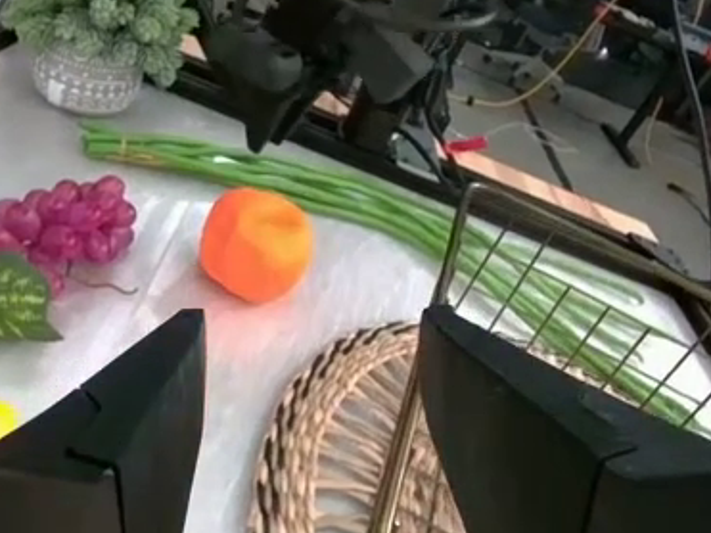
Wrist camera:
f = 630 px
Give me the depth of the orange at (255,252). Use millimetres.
I'd estimate 384 mm.

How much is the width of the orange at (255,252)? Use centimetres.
Roughly 7.0 cm.

